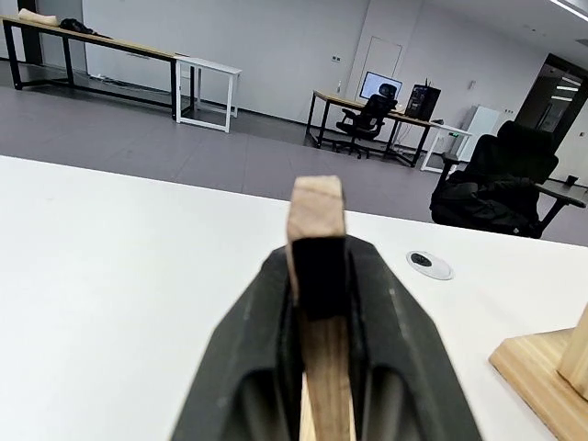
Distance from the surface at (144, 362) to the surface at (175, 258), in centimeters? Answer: I'd say 11.1 cm.
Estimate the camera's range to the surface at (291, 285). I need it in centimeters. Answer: Depth: 6.9 cm.
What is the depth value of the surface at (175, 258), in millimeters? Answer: 274 mm.
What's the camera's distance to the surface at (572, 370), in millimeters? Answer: I'd estimate 200 mm.
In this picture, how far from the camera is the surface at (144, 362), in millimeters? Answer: It's roughly 184 mm from the lens.
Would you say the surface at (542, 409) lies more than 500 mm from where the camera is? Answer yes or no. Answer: No.
